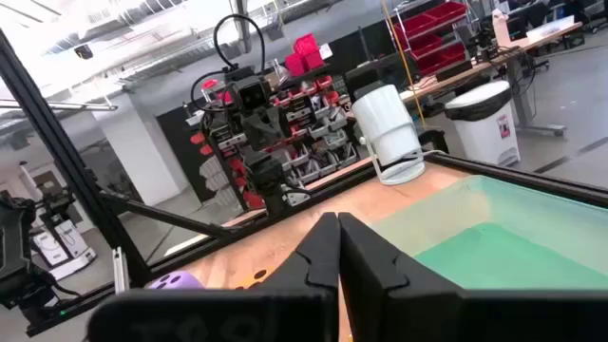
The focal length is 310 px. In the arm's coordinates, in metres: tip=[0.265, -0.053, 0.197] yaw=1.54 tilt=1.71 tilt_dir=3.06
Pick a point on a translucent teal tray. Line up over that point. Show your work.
Translucent teal tray: pixel (501, 236)
Where the gripper would land: below the picture
Gap right in the picture ≈ 0.166 m
Gap up in the picture ≈ 0.250 m
Picture right, in the arm's axes = (cos(yaw), sin(yaw)) = (cos(1.54), sin(1.54)) = (0.031, 1.000)
Picture up, in the arm's axes = (-sin(yaw), cos(yaw)) = (-1.000, 0.031)
Move = gap right × picture right + gap up × picture up = 0.166 × (0.031, 1.000) + 0.250 × (-1.000, 0.031) = (-0.245, 0.174) m
Target = tip + move = (0.265, -0.053) + (-0.245, 0.174) = (0.020, 0.121) m
Distance to move = √((-0.245)² + 0.174²) = 0.301 m
Lined up before the move (within 0.02 m)? 0.301 ≥ 0.02, so no
